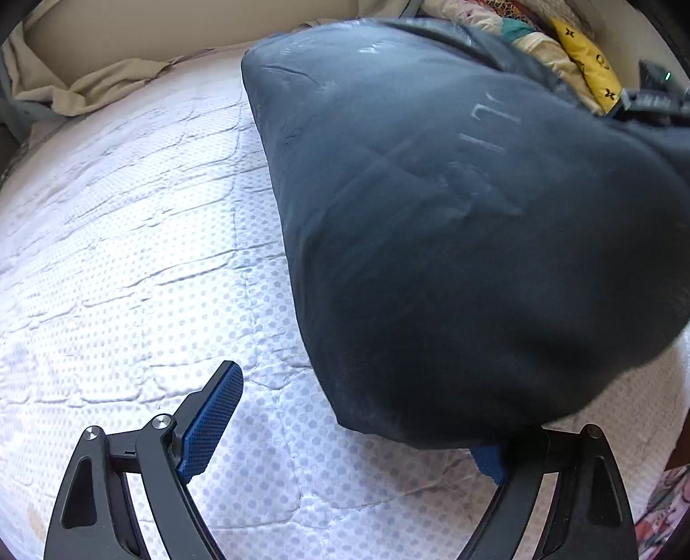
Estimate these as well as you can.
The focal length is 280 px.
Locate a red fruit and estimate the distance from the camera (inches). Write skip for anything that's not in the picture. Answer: skip
